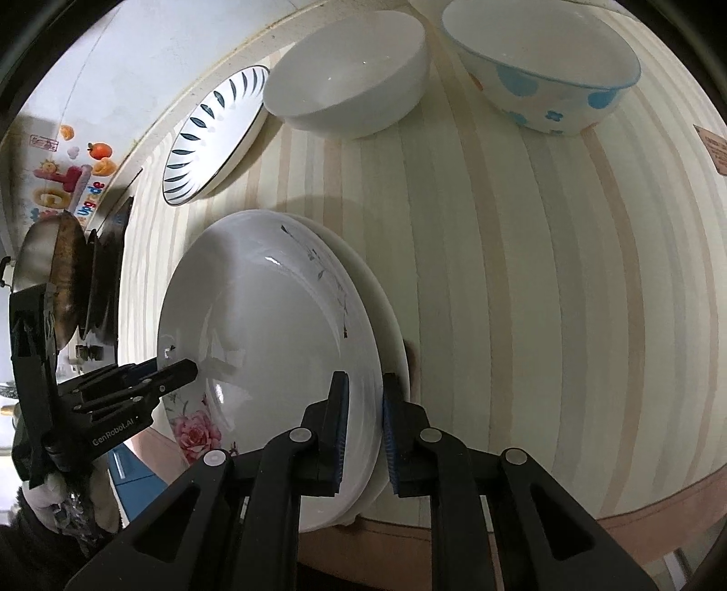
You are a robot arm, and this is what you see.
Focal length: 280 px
Q: What's the distance to pixel (467, 452) from the camera position, in centimetres? Return JSON.
A: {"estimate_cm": 6.6}
Q: Pixel (181, 368) to pixel (520, 384), how far, in centimetres? Return JSON.
A: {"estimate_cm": 22.6}
Q: how far away is pixel (395, 218) from pixel (552, 146)
[centimetres] Return JSON.
A: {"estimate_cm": 11.1}
